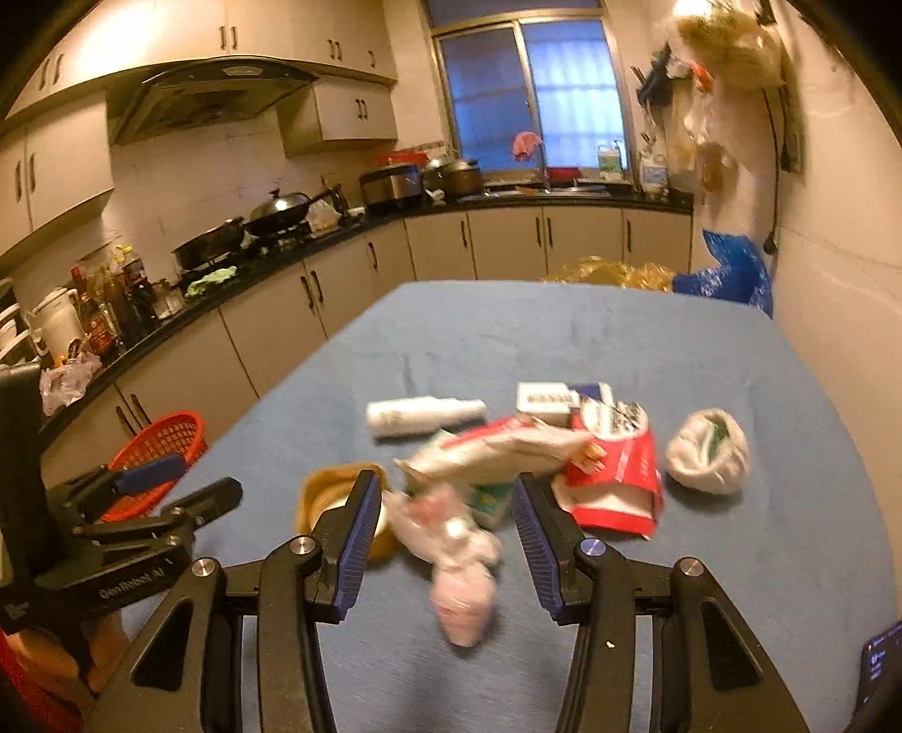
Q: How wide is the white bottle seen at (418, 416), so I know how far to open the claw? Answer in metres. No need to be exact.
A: 0.03m
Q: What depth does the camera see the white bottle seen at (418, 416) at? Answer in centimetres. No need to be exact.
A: 29cm
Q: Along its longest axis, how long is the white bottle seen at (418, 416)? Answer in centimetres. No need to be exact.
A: 10cm
